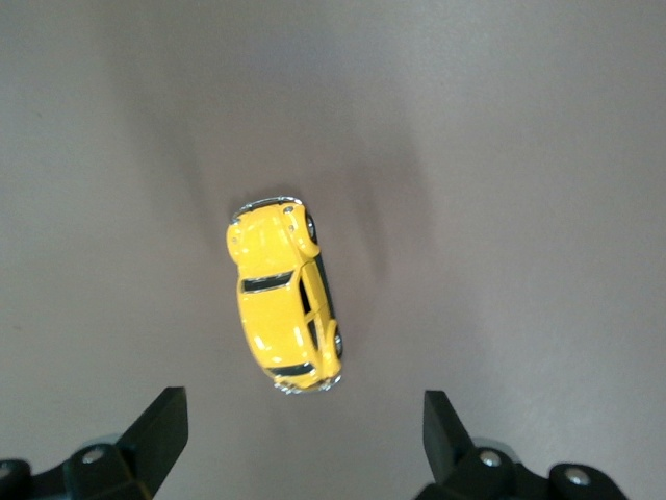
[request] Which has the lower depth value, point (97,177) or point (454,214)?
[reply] Point (454,214) is the nearer one.
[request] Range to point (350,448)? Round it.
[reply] I'd estimate 25 cm.
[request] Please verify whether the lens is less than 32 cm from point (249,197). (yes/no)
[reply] Yes
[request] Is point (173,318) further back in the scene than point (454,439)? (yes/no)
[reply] Yes
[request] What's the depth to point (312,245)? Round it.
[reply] Maybe 22 cm.
